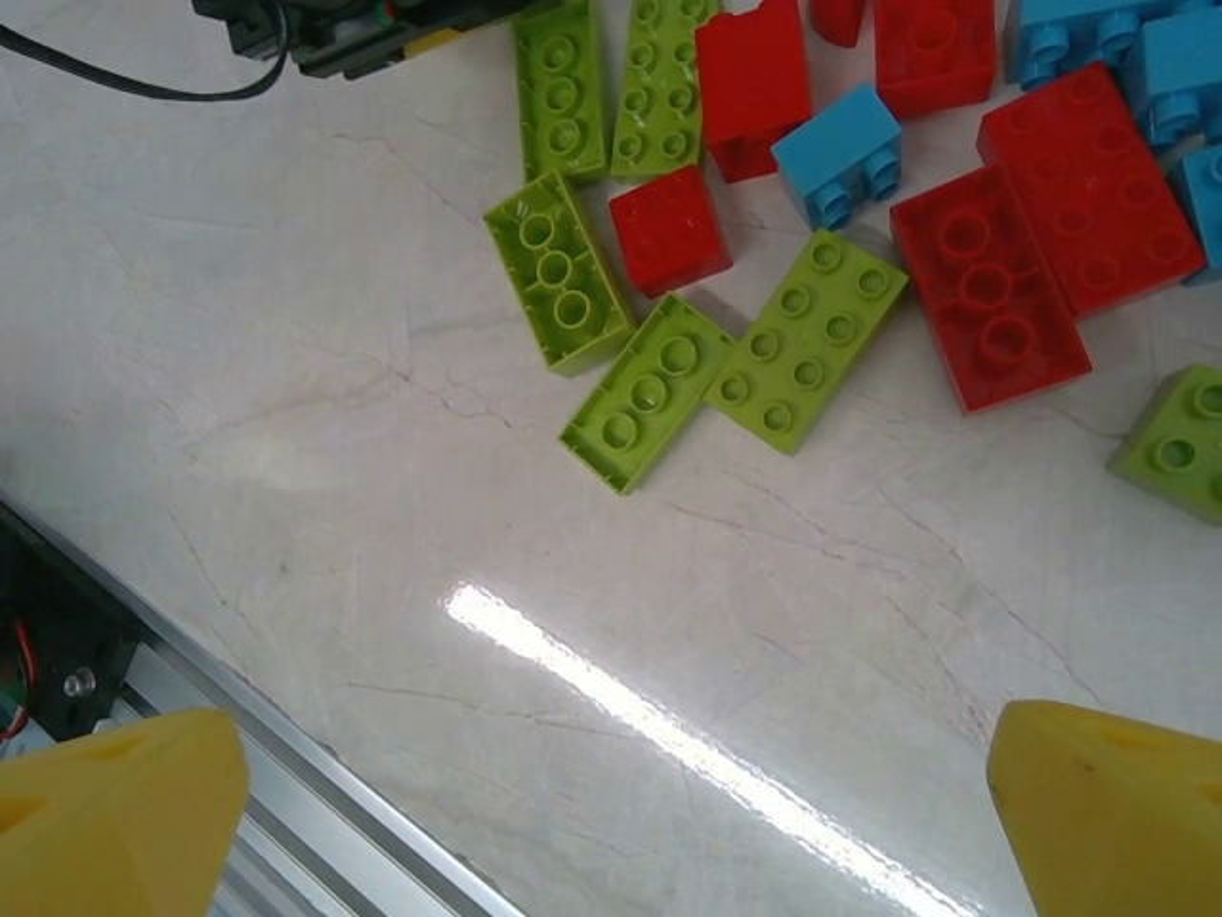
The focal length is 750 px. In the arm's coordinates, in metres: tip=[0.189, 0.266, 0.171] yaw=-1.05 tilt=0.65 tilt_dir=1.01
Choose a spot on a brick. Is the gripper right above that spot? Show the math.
Brick: pixel (1003, 329)
Where the gripper would land: (778, 615)
Gap right in the picture ≈ 0.066 m
Gap up in the picture ≈ 0.082 m
Picture right, in the arm's axes = (cos(yaw), sin(yaw)) = (cos(-1.05), sin(-1.05)) = (0.498, -0.867)
Picture up, in the arm's axes = (-sin(yaw), cos(yaw)) = (0.867, 0.498)
Move = gap right * picture right + gap up * picture up = 0.066 * (0.498, -0.867) + 0.082 * (0.867, 0.498) = (0.104, -0.016) m
Goal = tip + move = (0.189, 0.266) + (0.104, -0.016) = (0.293, 0.250) m
Distance to move = sqrt(0.104^2 + (-0.016)^2) = 0.105 m
Lined up (within 0.02 m)? 0.105 >= 0.02, so no
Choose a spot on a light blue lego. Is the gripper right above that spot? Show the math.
Light blue lego: pixel (837, 161)
Where the gripper would land: (778, 615)
Gap right in the picture ≈ 0.025 m
Gap up in the picture ≈ 0.132 m
Picture right, in the arm's axes = (cos(yaw), sin(yaw)) = (cos(-1.05), sin(-1.05)) = (0.498, -0.867)
Picture up, in the arm's axes = (-sin(yaw), cos(yaw)) = (0.867, 0.498)
Move = gap right * picture right + gap up * picture up = 0.025 * (0.498, -0.867) + 0.132 * (0.867, 0.498) = (0.127, 0.044) m
Goal = tip + move = (0.189, 0.266) + (0.127, 0.044) = (0.316, 0.310) m
Distance to move = sqrt(0.127^2 + 0.044^2) = 0.134 m
Lined up (within 0.02 m)? 0.134 >= 0.02, so no
